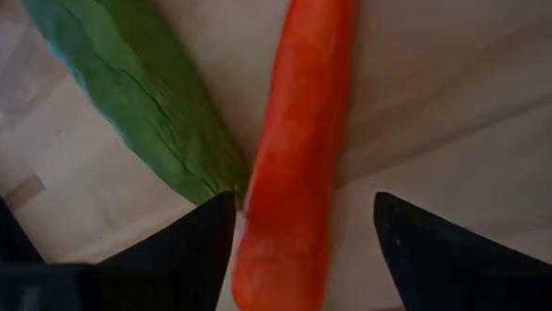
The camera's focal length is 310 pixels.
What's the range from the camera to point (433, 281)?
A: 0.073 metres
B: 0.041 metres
A
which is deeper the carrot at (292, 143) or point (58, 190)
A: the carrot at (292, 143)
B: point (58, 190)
B
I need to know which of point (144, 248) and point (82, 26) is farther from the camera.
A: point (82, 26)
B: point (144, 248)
A
